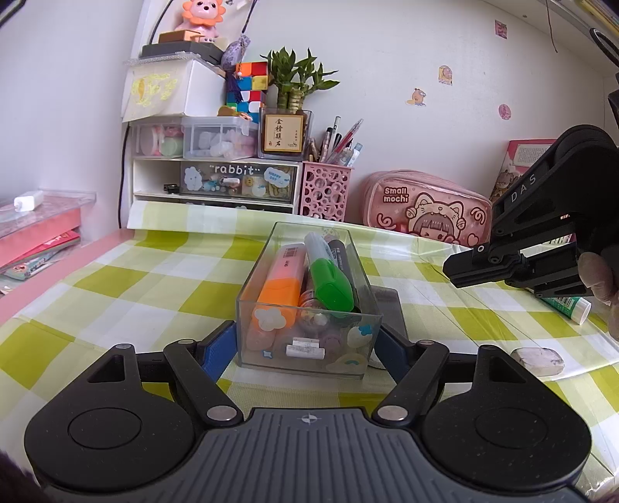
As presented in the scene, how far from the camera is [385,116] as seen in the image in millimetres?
438

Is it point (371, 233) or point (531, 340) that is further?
point (371, 233)

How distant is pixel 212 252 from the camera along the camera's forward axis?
307 mm

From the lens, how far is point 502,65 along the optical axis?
1.227 ft

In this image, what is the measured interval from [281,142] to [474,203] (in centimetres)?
31.4

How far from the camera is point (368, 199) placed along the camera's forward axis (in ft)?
1.349

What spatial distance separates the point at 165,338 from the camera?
0.163 meters

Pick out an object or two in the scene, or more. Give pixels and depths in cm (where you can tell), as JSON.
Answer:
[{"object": "teal glue stick", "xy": [569, 308]}, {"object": "orange highlighter", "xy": [281, 286]}, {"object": "green highlighter", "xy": [331, 284]}, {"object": "black marker", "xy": [344, 259]}, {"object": "clear plastic box", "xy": [310, 230]}, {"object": "pink pen holder", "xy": [325, 190], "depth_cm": 42.9}]

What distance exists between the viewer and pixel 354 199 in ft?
1.560

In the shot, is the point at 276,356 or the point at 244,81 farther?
the point at 244,81

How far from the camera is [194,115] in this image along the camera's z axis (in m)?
0.296

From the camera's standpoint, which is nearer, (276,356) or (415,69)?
(276,356)

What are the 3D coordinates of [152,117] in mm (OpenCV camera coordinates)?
(-185, -170, 276)

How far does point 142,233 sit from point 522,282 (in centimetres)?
39.7

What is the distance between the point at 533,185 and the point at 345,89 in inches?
16.09

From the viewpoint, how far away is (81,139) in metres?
0.423

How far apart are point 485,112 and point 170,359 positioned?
1.949 feet

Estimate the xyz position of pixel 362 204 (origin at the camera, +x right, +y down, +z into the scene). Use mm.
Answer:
(85, -88, 443)
